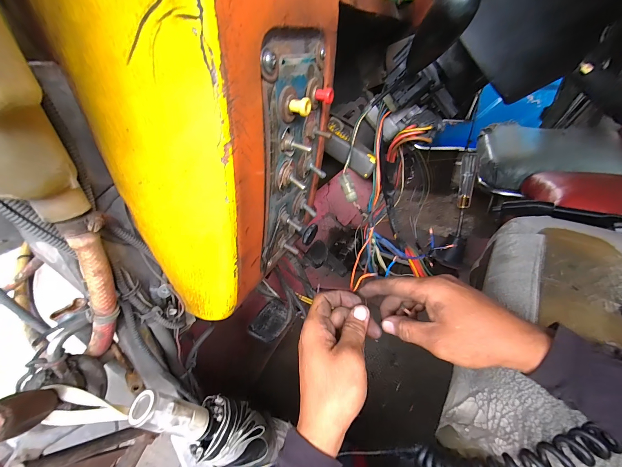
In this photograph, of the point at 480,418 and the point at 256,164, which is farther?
the point at 480,418

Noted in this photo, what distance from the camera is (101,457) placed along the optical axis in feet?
1.11

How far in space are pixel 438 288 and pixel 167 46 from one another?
0.900ft

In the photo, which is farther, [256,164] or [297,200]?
[297,200]

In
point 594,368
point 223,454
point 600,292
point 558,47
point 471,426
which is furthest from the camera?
point 600,292

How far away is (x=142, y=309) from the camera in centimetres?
29.4

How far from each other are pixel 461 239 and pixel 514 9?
725 millimetres

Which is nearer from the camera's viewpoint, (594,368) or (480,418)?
(594,368)

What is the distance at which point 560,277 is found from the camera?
1.258 ft

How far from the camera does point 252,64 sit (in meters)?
0.17

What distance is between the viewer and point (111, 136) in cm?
21.1

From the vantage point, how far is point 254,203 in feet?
0.73

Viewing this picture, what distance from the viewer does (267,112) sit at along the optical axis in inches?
7.84

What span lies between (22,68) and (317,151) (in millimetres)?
221

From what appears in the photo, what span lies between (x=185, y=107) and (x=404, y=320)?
26.8cm

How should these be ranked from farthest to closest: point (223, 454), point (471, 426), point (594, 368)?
1. point (223, 454)
2. point (471, 426)
3. point (594, 368)

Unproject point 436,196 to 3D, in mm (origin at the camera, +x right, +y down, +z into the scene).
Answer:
(669, -195, 1473)

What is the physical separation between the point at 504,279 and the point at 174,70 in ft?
1.55

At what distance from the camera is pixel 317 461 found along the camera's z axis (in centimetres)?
23.2

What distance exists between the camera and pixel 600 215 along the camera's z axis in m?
0.55

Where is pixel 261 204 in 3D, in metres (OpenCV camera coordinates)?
(-0.042, -0.025, 0.234)

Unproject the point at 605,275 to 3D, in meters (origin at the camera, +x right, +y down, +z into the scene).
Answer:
(0.406, 0.058, 0.380)

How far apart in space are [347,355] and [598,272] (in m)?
0.39
